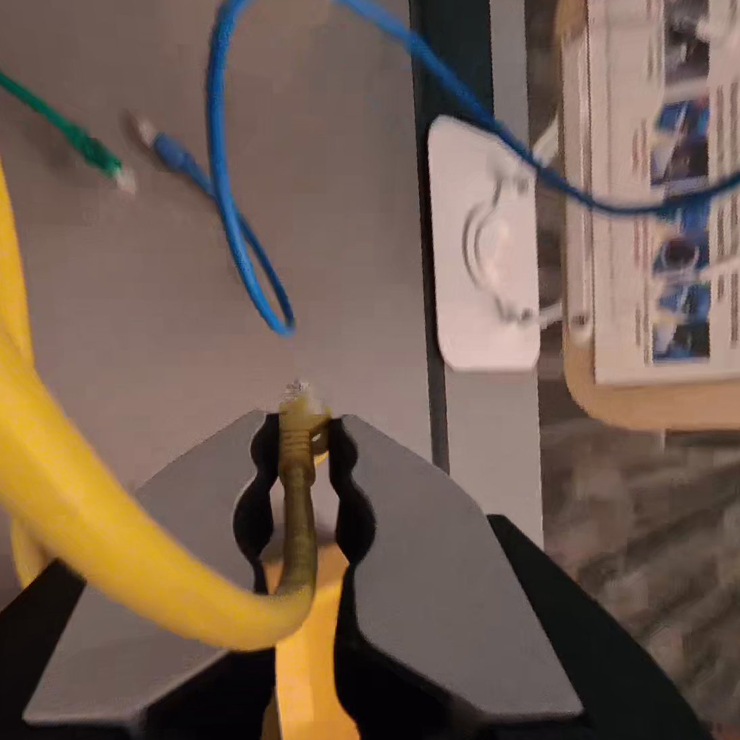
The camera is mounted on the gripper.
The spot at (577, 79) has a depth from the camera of 41.5 cm.
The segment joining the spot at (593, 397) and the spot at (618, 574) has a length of 223.3 cm.
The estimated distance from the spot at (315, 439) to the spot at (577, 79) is 37.7 cm.
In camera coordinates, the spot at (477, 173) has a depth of 57.2 cm.
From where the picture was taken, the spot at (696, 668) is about 278.7 cm away.
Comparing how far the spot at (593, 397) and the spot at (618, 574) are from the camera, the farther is the spot at (618, 574).
